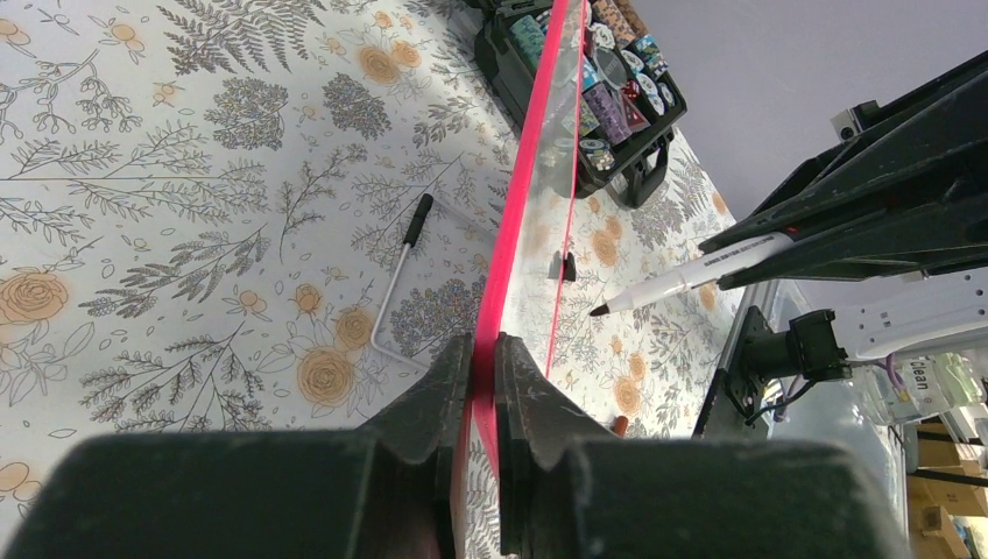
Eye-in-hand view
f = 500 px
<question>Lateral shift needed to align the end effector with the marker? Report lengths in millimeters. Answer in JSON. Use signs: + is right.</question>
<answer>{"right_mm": 94}</answer>
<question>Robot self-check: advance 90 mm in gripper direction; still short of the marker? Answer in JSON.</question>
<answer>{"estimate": false}</answer>
